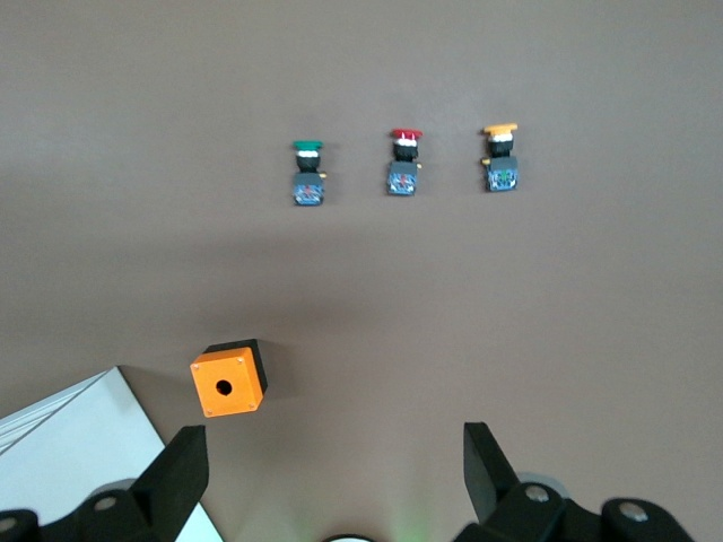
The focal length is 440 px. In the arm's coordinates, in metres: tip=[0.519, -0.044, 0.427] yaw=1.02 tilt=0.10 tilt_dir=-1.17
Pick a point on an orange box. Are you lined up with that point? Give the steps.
Orange box: at (229, 377)
Spot straight below the gripper: (372, 253)
Error right in the image ≈ -0.185 m
Error up in the image ≈ -0.152 m
Image right, in the arm's axes = (cos(yaw), sin(yaw)) = (cos(1.02), sin(1.02)) = (0.523, 0.852)
Image up, in the arm's axes = (-sin(yaw), cos(yaw)) = (-0.852, 0.523)
Move = error right × image right + error up × image up = -0.185 × (0.523, 0.852) + (-0.152) × (-0.852, 0.523) = (0.033, -0.237) m
New position = tip + move = (0.519, -0.044) + (0.033, -0.237) = (0.552, -0.281) m
Distance to move = √(0.033² + (-0.237)²) = 0.239 m
Lined up (within 0.02 m)? 0.239 ≥ 0.02, so no
